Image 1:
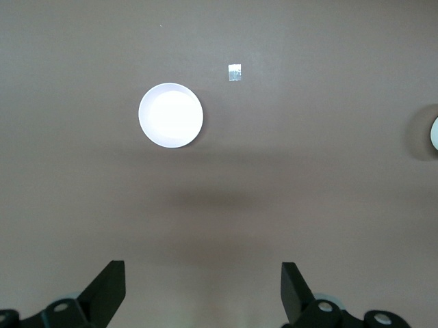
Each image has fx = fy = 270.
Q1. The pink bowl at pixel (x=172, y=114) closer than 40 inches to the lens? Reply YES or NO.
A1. YES

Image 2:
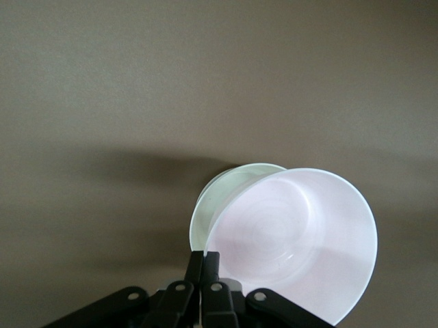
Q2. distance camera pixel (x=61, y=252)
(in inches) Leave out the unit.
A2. 9.6

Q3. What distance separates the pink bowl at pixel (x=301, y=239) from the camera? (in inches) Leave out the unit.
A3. 8.3

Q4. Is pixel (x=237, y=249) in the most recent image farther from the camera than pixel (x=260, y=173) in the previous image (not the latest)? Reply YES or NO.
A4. NO

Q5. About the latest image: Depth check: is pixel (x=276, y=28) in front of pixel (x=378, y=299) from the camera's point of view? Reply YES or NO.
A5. YES

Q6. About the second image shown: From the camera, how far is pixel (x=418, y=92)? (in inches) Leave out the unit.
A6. 12.1

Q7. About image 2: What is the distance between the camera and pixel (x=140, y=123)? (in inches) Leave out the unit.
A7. 9.3

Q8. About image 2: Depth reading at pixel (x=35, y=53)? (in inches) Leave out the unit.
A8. 8.2

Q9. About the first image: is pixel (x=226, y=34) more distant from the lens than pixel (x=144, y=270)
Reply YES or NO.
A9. NO

